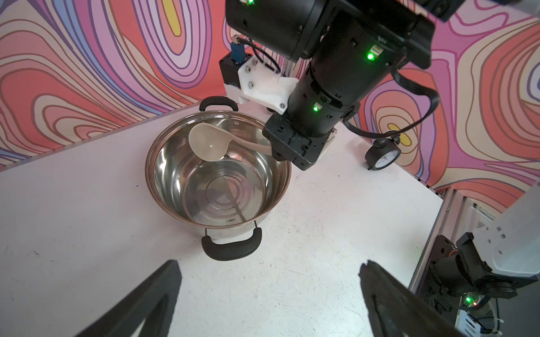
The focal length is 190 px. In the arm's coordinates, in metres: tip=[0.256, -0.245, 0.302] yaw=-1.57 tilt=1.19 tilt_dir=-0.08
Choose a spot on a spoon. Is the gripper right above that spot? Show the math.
Spoon: at (204, 144)
Going straight down, the gripper lands at: (240, 319)
Error right in the picture ≈ -0.114 m
Error up in the picture ≈ 0.292 m
Picture right, in the arm's axes = (cos(yaw), sin(yaw)) = (cos(-1.57), sin(-1.57)) = (0.001, -1.000)
Picture up, in the arm's axes = (-sin(yaw), cos(yaw)) = (1.000, 0.001)
Move = error right × picture right + error up × picture up = -0.114 × (0.001, -1.000) + 0.292 × (1.000, 0.001) = (0.292, 0.114) m
New position = tip + move = (0.256, -0.245) + (0.292, 0.114) = (0.548, -0.131) m
Distance to move = √(0.292² + 0.114²) = 0.313 m
Lined up (within 0.02 m)? 0.313 ≥ 0.02, so no
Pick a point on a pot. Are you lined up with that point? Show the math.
Pot: at (163, 174)
Going straight down, the gripper lands at: (240, 319)
Error right in the picture ≈ -0.160 m
Error up in the picture ≈ 0.185 m
Picture right, in the arm's axes = (cos(yaw), sin(yaw)) = (cos(-1.57), sin(-1.57)) = (0.001, -1.000)
Picture up, in the arm's axes = (-sin(yaw), cos(yaw)) = (1.000, 0.001)
Move = error right × picture right + error up × picture up = -0.160 × (0.001, -1.000) + 0.185 × (1.000, 0.001) = (0.185, 0.160) m
New position = tip + move = (0.256, -0.245) + (0.185, 0.160) = (0.441, -0.085) m
Distance to move = √(0.185² + 0.160²) = 0.245 m
Lined up (within 0.02 m)? 0.245 ≥ 0.02, so no
